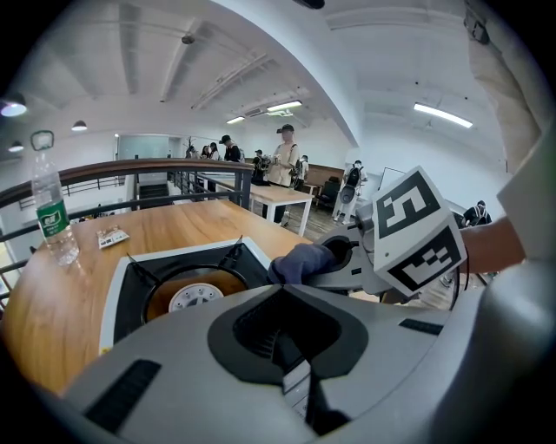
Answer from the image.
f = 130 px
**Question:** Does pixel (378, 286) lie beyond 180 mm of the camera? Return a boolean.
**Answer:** False

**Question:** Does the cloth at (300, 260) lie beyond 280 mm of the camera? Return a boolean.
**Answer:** False

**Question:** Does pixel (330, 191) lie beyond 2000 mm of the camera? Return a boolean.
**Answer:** True

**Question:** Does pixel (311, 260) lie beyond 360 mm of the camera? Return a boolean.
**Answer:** False

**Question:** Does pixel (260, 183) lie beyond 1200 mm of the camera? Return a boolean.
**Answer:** True

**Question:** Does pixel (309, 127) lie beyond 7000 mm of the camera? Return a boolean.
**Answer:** False

